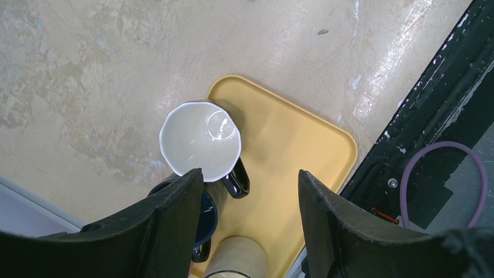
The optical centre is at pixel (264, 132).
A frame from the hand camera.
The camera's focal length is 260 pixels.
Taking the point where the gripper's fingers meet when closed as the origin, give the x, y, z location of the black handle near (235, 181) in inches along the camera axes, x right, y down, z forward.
(-0.9, 1.1, 5.4)

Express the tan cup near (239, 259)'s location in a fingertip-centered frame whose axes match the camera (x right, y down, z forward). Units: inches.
(-0.9, 5.5, 7.5)

